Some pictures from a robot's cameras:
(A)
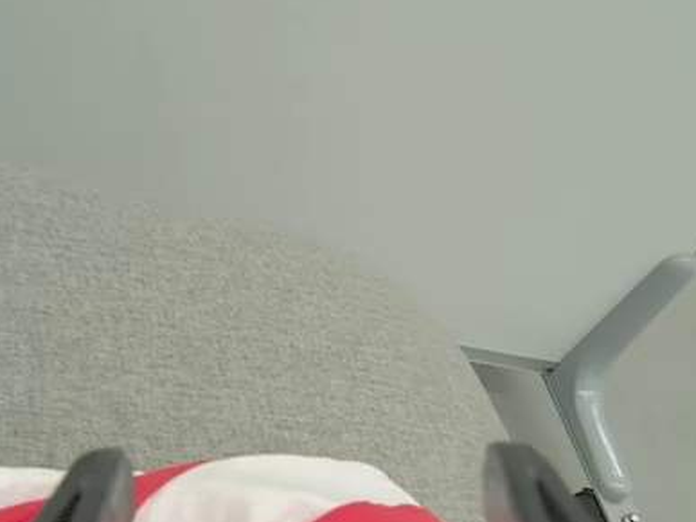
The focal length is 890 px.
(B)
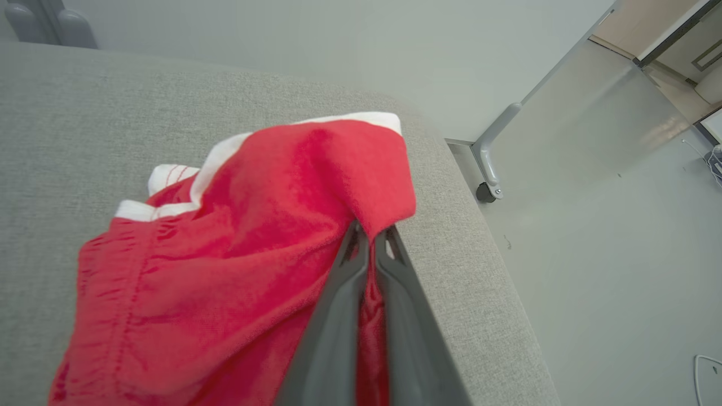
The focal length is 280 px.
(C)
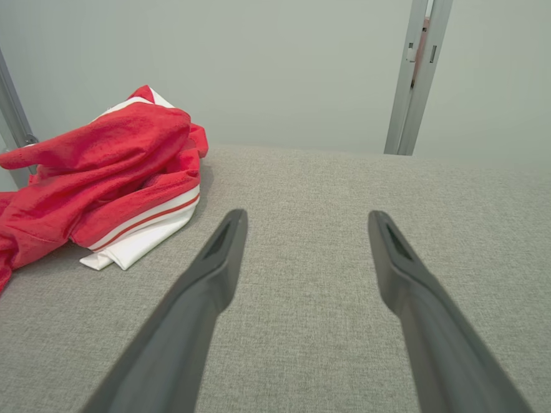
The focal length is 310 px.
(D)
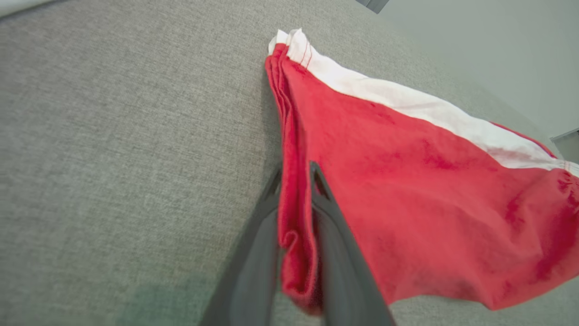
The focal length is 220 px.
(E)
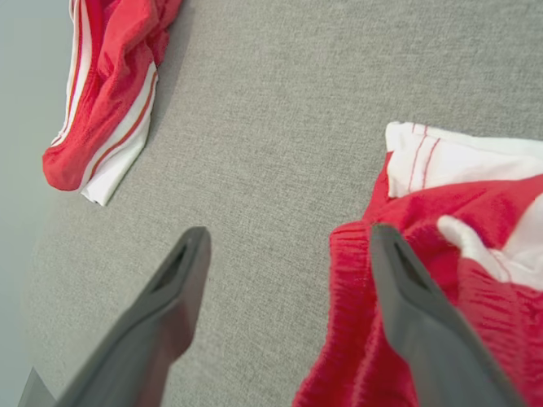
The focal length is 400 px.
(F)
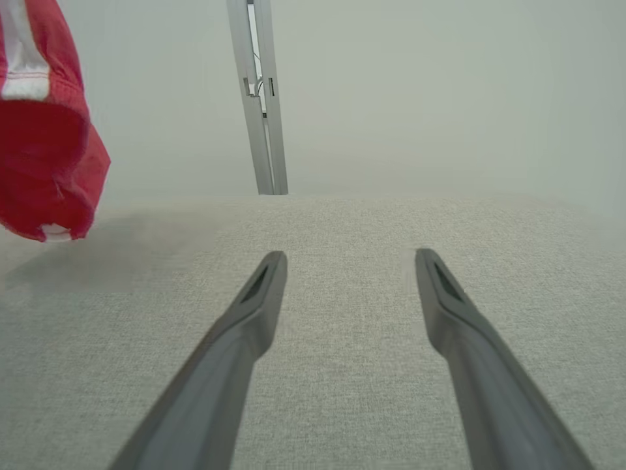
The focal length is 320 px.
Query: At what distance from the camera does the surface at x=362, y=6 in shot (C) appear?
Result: 59.8 cm
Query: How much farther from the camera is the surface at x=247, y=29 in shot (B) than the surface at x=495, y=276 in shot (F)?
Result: 20.1 cm
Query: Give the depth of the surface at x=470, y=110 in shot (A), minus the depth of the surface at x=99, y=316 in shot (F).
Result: 39.6 cm
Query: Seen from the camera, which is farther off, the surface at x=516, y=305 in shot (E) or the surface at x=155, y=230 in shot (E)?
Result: The surface at x=155, y=230 in shot (E)
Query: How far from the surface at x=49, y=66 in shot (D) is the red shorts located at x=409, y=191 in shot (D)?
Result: 20.2 cm
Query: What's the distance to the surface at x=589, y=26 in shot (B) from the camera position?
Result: 58.6 cm
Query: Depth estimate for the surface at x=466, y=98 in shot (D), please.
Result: 28.5 cm
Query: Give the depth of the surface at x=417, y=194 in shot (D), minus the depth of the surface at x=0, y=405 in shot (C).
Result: -4.3 cm
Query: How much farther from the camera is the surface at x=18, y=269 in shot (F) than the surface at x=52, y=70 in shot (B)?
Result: 13.7 cm
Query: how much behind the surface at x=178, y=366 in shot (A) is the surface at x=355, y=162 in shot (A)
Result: 40.5 cm
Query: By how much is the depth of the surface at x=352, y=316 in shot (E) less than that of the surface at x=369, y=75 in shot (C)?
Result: 52.8 cm
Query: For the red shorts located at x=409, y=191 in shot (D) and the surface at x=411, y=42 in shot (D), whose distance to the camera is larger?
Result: The surface at x=411, y=42 in shot (D)
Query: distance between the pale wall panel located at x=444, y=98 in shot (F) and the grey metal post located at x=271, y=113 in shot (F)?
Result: 37.5 cm
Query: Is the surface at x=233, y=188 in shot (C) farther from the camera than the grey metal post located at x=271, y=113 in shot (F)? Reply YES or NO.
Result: NO
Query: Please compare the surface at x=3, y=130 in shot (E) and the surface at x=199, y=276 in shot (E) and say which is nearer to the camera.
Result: The surface at x=199, y=276 in shot (E)
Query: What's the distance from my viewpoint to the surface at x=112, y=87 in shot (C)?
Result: 76.5 cm
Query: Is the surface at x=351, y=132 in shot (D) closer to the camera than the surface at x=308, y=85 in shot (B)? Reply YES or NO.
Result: YES
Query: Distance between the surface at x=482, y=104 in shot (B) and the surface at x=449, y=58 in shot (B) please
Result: 19.6 cm
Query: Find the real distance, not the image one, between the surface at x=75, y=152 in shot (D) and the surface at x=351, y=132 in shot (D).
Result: 13.9 cm
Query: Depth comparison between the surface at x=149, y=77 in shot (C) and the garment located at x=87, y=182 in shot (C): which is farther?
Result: The surface at x=149, y=77 in shot (C)
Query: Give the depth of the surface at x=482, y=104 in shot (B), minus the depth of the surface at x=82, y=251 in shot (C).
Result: 46.9 cm
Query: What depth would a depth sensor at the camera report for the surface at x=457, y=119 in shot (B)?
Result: 77.8 cm
